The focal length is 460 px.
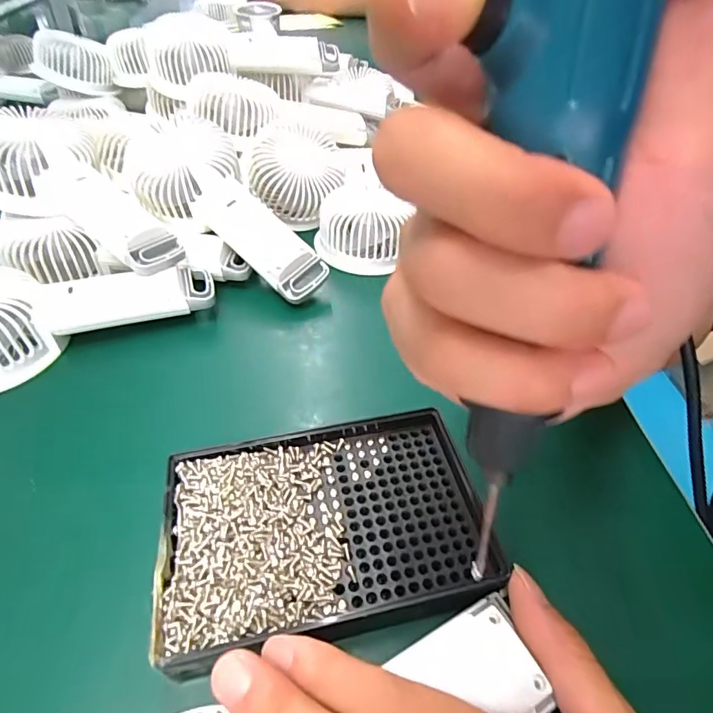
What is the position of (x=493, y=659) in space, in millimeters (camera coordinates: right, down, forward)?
(49, 108, 165)

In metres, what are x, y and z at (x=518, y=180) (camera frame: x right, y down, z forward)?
(0.029, -0.032, 0.083)

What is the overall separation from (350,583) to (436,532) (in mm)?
44

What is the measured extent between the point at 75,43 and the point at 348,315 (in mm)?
446

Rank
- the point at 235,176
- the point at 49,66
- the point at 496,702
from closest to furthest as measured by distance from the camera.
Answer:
the point at 496,702 → the point at 235,176 → the point at 49,66

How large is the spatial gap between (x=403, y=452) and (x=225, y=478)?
0.287 ft

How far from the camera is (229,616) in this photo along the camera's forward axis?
0.176 metres

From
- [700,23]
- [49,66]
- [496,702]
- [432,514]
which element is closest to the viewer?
[700,23]

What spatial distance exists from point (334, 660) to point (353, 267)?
270mm

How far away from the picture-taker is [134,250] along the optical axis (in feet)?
0.984

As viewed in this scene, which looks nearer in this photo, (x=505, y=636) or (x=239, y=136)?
(x=505, y=636)

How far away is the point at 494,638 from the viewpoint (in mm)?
169

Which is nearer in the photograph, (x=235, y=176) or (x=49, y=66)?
(x=235, y=176)

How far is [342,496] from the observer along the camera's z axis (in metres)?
0.217

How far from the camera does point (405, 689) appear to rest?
0.142 meters

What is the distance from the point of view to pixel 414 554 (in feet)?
0.654

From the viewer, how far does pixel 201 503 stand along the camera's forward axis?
20.7 cm

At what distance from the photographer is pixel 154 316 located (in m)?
0.305

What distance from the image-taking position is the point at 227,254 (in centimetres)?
34.0

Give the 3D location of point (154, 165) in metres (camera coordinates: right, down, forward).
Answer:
(-0.160, -0.152, 0.364)

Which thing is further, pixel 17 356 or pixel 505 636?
pixel 17 356

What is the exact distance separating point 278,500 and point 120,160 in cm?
32.6

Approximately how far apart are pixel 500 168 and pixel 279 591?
17.2 cm
